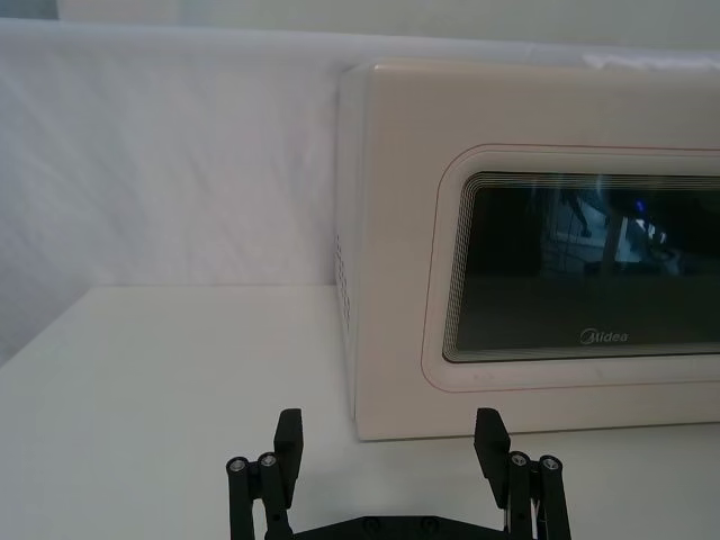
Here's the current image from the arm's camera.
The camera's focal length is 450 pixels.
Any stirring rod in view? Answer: no
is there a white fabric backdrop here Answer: yes
